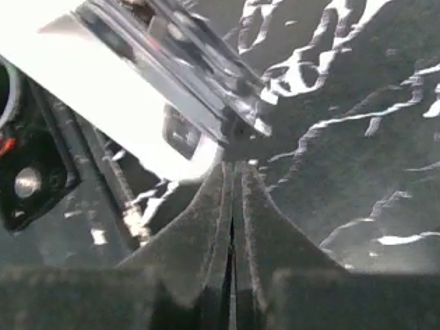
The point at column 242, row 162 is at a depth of 0.324 m.
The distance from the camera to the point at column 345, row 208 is 0.293 m.
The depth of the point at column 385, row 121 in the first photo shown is 0.287 m.
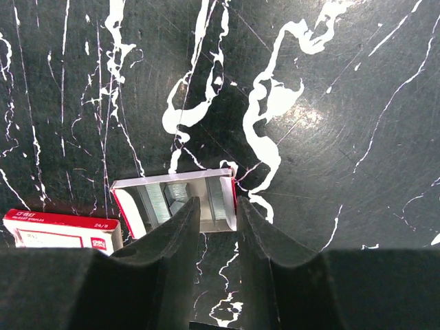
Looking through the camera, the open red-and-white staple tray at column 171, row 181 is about 0.151 m away.
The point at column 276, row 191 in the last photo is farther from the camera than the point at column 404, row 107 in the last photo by 0.029 m.
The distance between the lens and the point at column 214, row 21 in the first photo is 0.344 m.
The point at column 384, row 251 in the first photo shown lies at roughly 0.281 m from the camera.
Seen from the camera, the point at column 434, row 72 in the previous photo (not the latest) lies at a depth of 0.278 m.
